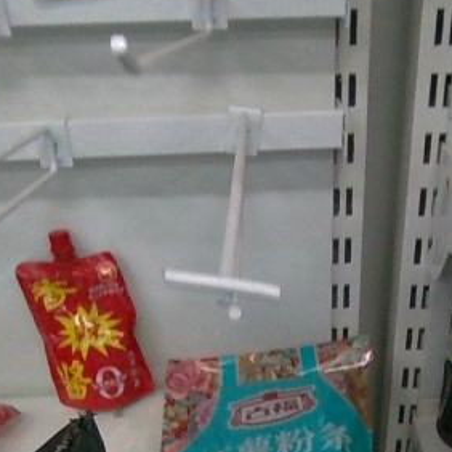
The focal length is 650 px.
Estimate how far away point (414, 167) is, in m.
0.563
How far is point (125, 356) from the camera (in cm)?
60.1
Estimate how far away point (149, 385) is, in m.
0.627
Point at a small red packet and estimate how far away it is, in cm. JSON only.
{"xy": [77, 295], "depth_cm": 57.3}
